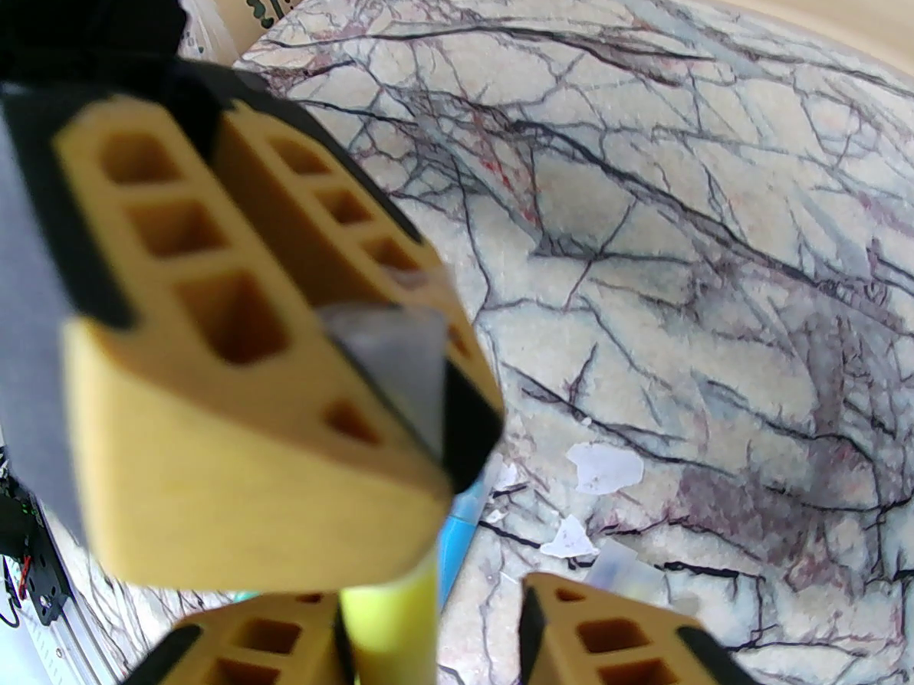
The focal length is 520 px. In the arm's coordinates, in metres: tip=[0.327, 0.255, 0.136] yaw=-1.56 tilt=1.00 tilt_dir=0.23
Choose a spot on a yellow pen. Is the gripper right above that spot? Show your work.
Yellow pen: at (391, 632)
Going straight down, the gripper lands at: (453, 556)
Gap right in the image ≈ -0.002 m
Gap up in the image ≈ -0.012 m
Image right, in the arm's axes = (cos(yaw), sin(yaw)) = (cos(-1.56), sin(-1.56)) = (0.011, -1.000)
Image up, in the arm's axes = (-sin(yaw), cos(yaw)) = (1.000, 0.011)
Move = gap right × image right + gap up × image up = -0.002 × (0.011, -1.000) + (-0.012) × (1.000, 0.011) = (-0.012, 0.002) m
New position = tip + move = (0.327, 0.255) + (-0.012, 0.002) = (0.315, 0.257) m
Distance to move = √((-0.012)² + 0.002²) = 0.012 m
Lined up (within 0.02 m)? 0.012 < 0.02, so yes
